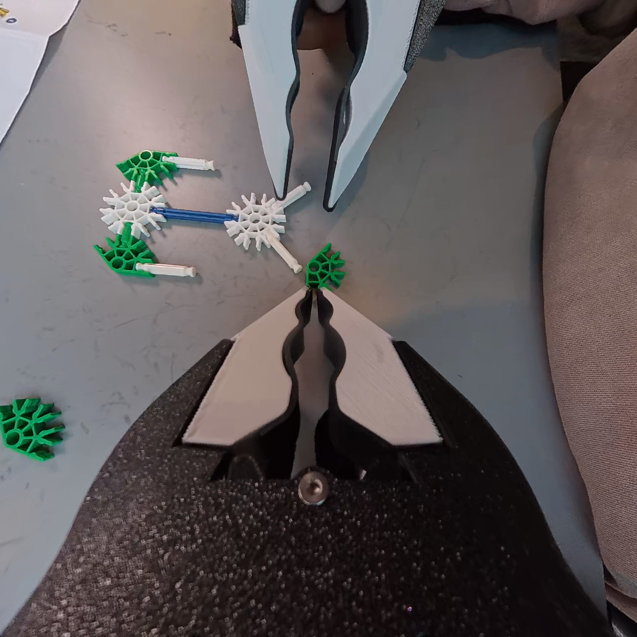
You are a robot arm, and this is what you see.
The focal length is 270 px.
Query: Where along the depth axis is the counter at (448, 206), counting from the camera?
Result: 0.185 m.
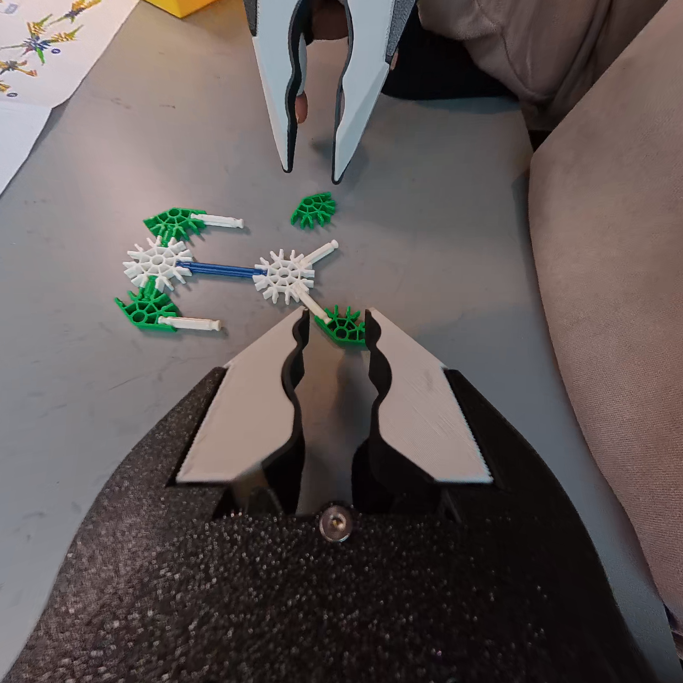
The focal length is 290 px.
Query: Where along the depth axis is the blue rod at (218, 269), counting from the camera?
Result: 0.176 m.
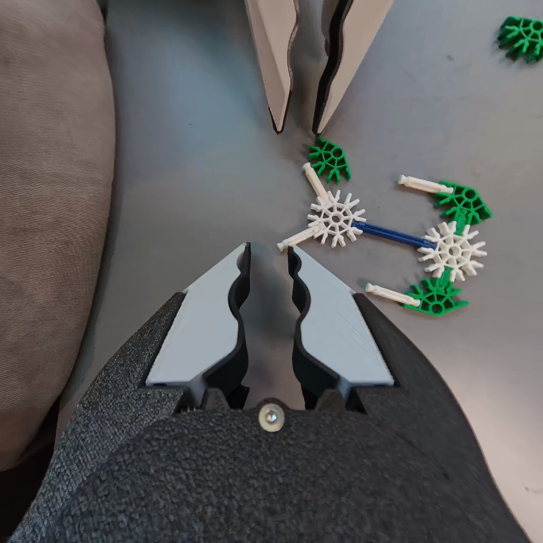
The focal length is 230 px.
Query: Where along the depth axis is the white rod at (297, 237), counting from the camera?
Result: 0.154 m.
